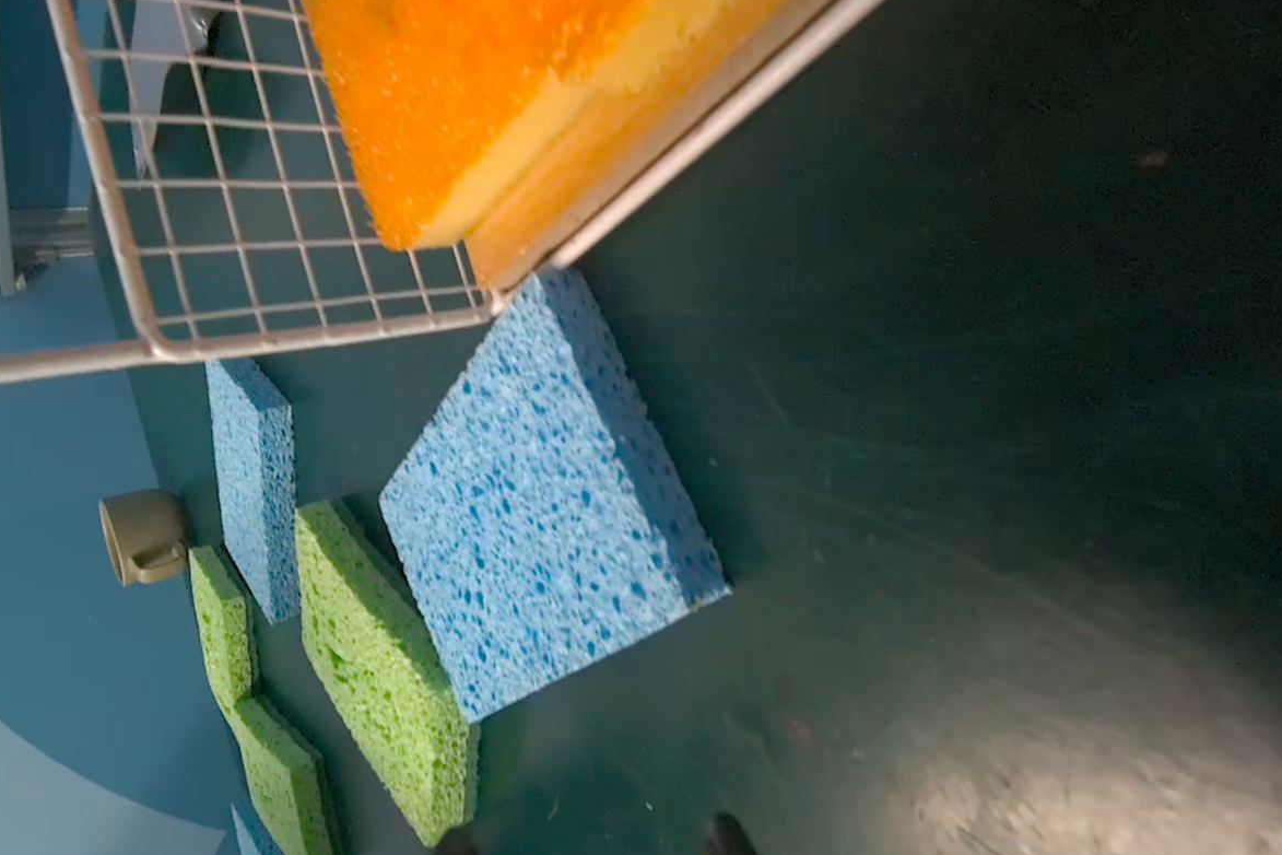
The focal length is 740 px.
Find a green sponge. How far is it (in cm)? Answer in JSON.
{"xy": [362, 627], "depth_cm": 26.7}
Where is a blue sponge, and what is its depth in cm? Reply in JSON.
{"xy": [551, 540], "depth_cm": 17.4}
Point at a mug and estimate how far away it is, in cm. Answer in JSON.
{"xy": [143, 517], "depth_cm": 57.2}
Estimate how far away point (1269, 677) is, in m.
0.089
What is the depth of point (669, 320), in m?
0.152
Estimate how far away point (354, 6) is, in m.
0.153
